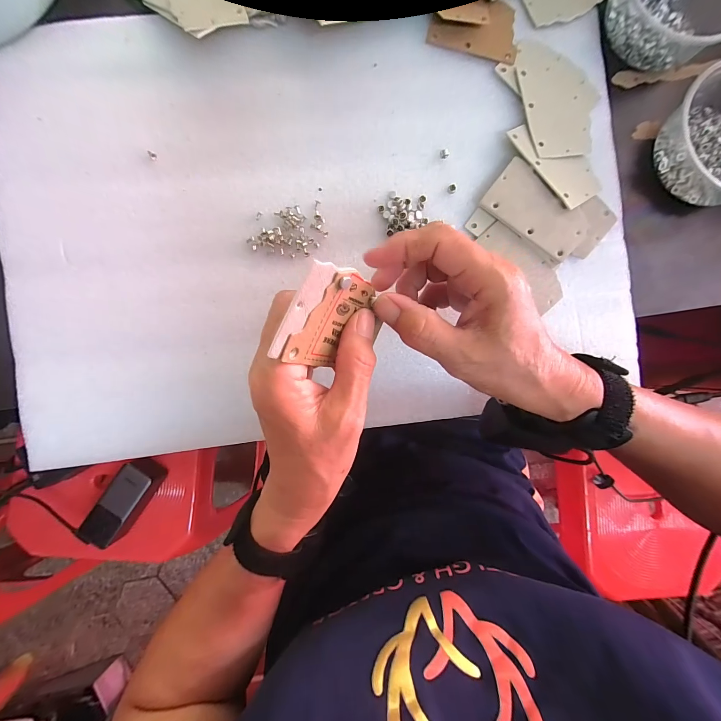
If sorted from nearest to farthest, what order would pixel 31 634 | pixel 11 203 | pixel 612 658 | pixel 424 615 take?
1. pixel 612 658
2. pixel 424 615
3. pixel 11 203
4. pixel 31 634

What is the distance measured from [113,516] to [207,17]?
24.62 inches

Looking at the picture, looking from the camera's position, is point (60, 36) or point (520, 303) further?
point (60, 36)

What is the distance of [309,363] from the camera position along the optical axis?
174 mm

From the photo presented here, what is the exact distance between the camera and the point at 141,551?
0.537m

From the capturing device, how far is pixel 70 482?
52.8cm

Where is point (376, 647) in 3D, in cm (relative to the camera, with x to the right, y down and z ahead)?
(0.9, 16.2, 17.8)

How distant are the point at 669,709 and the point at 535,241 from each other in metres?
0.278

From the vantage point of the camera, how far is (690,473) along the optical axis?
0.200 metres

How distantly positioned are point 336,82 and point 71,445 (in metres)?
0.377

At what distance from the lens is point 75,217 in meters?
0.257

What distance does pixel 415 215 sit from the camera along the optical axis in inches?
10.62

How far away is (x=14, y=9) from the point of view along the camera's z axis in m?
0.255

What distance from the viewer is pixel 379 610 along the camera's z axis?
0.201 metres

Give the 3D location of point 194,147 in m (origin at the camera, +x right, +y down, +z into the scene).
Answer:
(-0.141, -0.181, 0.269)

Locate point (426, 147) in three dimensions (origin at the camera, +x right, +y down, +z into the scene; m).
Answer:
(0.057, -0.185, 0.276)

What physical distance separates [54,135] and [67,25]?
0.099 m

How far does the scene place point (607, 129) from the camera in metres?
0.283

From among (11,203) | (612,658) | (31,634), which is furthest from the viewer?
(31,634)

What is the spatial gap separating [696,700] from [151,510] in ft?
2.152

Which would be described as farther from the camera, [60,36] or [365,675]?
[60,36]

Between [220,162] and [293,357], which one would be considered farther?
[220,162]

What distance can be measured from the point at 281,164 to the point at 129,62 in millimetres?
150
